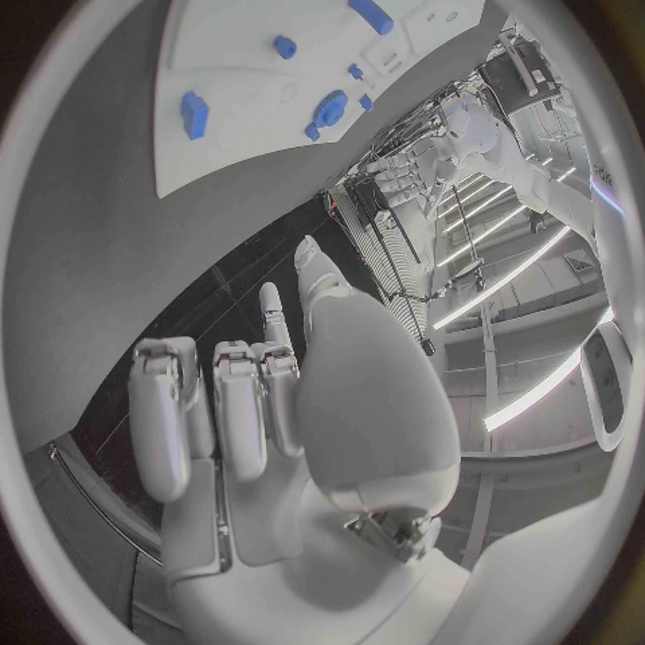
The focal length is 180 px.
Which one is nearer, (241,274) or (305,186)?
(305,186)

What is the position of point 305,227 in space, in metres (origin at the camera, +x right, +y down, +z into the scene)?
(-0.065, -0.452, 1.020)

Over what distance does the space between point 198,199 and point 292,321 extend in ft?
2.441

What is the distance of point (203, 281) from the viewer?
0.689 m

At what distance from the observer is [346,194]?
121.4 centimetres

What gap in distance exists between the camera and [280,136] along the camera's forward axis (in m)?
0.206

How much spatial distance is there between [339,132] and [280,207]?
0.278m

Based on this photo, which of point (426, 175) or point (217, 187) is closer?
point (217, 187)

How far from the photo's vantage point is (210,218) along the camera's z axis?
26.2 centimetres

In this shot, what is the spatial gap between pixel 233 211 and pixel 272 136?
0.526 ft

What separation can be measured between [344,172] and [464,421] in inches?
116.76

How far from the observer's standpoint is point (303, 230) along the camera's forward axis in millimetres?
1003

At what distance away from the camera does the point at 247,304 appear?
2.668 ft

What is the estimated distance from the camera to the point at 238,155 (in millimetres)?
182

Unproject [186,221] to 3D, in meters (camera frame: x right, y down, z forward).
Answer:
(-0.191, -0.119, 0.209)

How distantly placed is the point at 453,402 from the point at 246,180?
3350 mm

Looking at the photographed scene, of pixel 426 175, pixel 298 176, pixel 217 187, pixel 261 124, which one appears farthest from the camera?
pixel 298 176

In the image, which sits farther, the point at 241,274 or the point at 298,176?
the point at 241,274

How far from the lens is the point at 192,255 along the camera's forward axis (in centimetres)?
31.4

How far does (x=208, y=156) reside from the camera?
0.473 feet

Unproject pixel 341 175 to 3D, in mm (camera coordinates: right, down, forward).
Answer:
(119, -555, 742)

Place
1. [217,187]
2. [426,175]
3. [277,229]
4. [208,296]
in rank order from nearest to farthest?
[217,187] < [426,175] < [208,296] < [277,229]

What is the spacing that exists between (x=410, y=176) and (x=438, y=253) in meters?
4.668
